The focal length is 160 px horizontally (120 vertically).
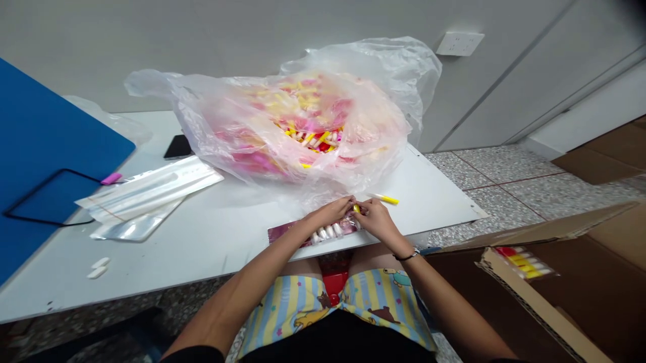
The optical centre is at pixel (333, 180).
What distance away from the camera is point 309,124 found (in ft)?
1.55

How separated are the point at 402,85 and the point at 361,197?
0.48m

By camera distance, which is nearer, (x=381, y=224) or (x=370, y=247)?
(x=381, y=224)

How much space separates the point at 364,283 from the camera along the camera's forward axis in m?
0.37

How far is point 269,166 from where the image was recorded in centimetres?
38.2

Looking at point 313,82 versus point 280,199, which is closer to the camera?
point 280,199

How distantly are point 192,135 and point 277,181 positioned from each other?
0.644 feet

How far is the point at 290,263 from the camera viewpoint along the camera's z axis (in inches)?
15.32

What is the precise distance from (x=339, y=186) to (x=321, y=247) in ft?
0.57

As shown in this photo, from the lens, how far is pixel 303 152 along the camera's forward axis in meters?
0.38

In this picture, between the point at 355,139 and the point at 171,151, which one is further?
the point at 171,151

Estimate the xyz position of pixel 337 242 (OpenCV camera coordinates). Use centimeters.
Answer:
(0.9, 17.7, 34.4)

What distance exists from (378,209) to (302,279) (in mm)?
286

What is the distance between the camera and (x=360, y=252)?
0.44 meters

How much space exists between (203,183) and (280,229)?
0.896 ft

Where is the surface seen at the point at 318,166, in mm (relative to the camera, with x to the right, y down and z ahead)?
(-28, -35, 302)

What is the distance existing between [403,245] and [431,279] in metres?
0.07

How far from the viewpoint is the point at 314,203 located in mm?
324

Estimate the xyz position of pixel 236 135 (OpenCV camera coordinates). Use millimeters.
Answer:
(-203, -128, 333)

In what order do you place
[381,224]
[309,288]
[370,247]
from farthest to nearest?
1. [370,247]
2. [309,288]
3. [381,224]

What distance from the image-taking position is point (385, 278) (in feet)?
1.20

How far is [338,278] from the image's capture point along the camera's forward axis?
0.45 metres

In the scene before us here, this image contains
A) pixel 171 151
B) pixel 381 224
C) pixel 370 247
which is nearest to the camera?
pixel 381 224
